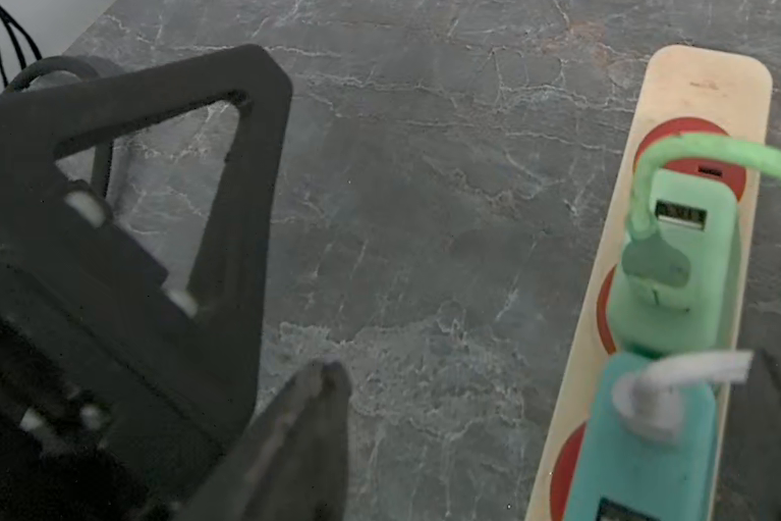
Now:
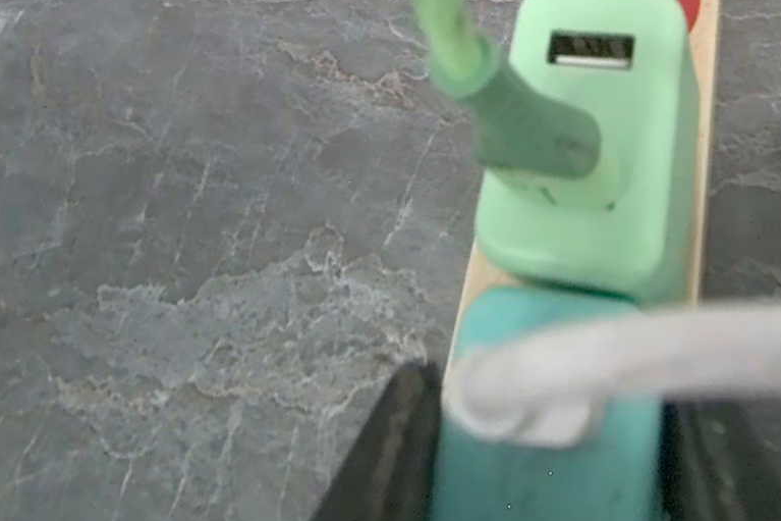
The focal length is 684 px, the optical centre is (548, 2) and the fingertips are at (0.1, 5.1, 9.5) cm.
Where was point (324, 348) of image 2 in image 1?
[448, 389]
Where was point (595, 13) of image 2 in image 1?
[684, 193]
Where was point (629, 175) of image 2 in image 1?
[700, 294]
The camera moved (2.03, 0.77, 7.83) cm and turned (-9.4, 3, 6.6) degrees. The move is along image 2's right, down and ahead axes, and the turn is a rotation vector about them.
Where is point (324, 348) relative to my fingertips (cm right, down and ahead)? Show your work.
In image 1: (448, 389)
Lens distortion: small
With the camera's turn undone = (448, 389) rotated by (9.4, -3, -6.6) degrees = (456, 265)
Disparity in x = 456 − 324 = 132 px
Pixels from centre = 456 − 548 = -92 px
Depth = (focal length × move right − pixels from centre × move ahead) ÷ disparity = (684 × 2.03 − (-92) × 7.83) ÷ 132 = (1388.52 − (-720.36)) ÷ 132 = 2108.88 ÷ 132 = 16.0 cm
Right of the camera ≈ -5.2 cm
Down from the camera ≈ 7.5 cm
From the fingertips = (right, down, depth) − fingertips = (-5.2, 7.5, 16.0) − (0.1, 5.1, 9.5) = (-5.3, 2.4, 6.5) cm
Would closing now pinch that exact spot? no
